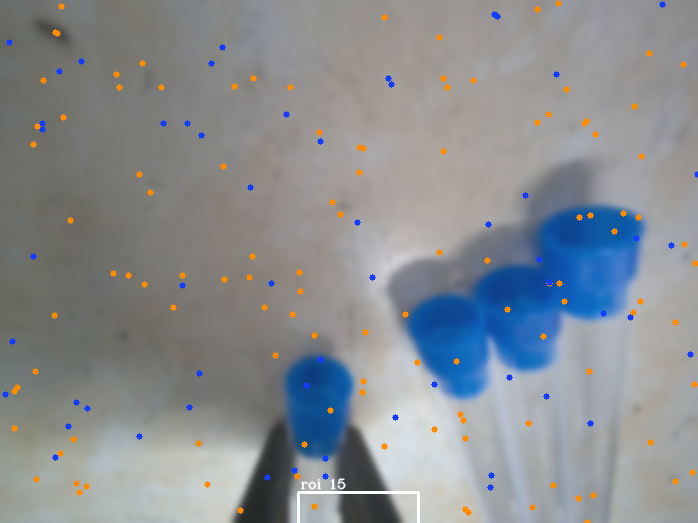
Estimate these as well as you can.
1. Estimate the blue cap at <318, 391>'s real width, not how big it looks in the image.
Something like 0.6 inches.
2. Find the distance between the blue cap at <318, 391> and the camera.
Estimated at 3.0 inches.
